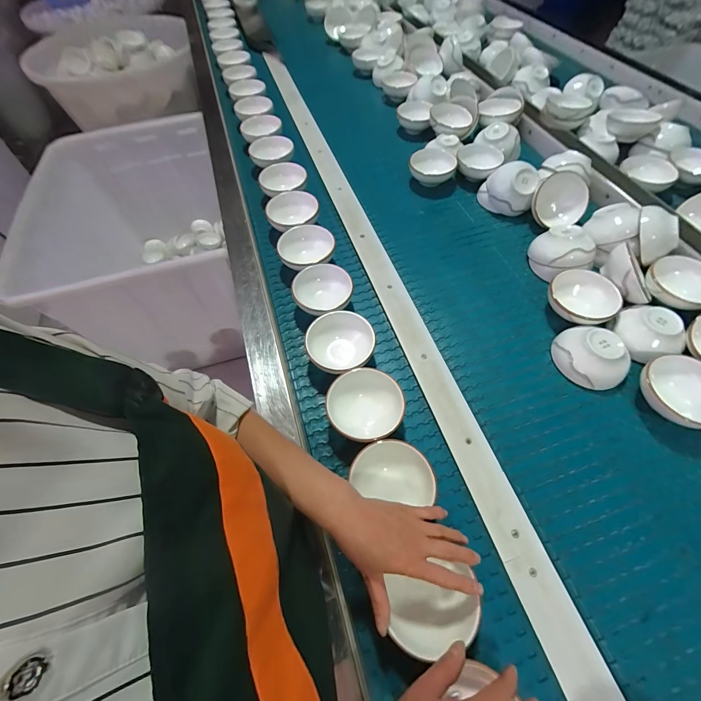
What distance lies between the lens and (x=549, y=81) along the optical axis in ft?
3.05

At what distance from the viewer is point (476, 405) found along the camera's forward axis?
0.50 meters

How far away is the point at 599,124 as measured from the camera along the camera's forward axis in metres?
0.82

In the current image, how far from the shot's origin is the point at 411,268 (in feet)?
2.10

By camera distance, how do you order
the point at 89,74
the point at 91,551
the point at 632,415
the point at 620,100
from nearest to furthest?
the point at 91,551
the point at 632,415
the point at 620,100
the point at 89,74

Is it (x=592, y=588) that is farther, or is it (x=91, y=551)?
(x=592, y=588)

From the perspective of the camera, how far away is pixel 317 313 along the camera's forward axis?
53.4 cm

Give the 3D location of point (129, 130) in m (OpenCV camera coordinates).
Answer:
(-0.954, -0.950, 1.394)

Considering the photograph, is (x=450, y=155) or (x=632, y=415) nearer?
(x=632, y=415)

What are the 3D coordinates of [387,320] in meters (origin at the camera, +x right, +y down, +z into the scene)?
(0.067, -0.055, 0.581)

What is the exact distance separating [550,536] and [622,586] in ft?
0.28

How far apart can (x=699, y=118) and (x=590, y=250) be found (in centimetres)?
72.8

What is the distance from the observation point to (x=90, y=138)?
1.36 metres

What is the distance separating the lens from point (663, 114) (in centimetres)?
77.6

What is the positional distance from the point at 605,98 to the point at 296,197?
2.860 feet

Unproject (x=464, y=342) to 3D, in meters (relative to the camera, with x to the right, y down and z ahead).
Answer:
(0.195, -0.013, 0.553)

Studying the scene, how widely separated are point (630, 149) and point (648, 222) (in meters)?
0.38

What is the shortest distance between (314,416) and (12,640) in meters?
0.38

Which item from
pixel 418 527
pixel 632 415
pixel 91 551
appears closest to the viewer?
pixel 91 551

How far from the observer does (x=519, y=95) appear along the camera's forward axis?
0.81m

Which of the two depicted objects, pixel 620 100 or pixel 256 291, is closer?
pixel 256 291

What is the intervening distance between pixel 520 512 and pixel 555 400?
181 millimetres

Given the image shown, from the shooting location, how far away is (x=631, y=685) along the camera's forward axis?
0.34 metres
